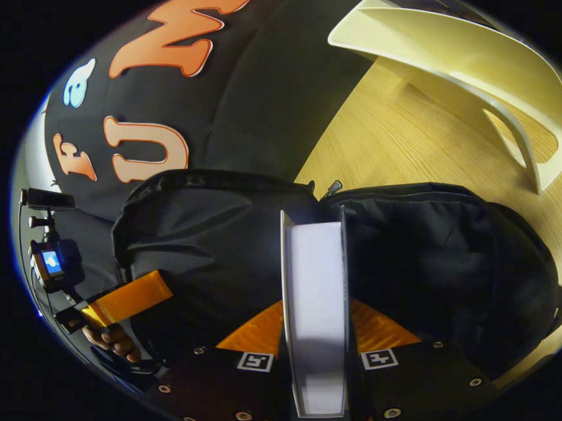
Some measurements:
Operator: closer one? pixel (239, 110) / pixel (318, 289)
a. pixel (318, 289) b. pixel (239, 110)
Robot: a
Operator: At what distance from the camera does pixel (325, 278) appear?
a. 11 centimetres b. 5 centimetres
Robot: a
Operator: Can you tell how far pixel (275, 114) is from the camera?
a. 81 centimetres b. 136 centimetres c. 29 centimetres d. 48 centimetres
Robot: d
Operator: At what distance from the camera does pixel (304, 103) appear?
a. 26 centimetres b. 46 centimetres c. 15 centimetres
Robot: b
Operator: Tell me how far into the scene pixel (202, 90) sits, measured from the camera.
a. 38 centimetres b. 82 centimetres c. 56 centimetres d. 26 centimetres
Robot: a
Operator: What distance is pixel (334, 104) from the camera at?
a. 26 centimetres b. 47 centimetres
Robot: b
